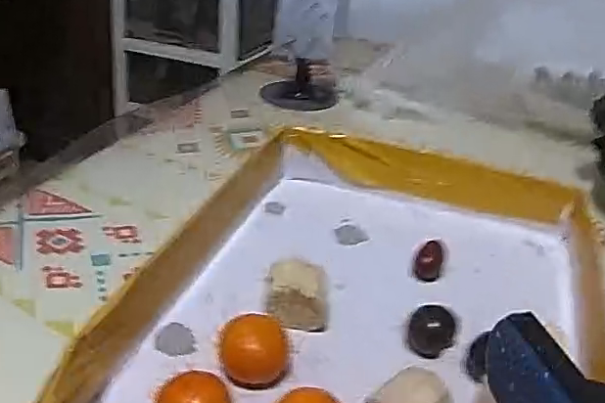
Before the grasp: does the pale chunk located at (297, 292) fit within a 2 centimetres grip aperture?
No

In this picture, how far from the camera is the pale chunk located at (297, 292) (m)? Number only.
0.299

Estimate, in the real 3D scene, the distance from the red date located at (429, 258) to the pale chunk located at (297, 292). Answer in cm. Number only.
10.0

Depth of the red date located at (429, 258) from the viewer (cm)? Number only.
34.9

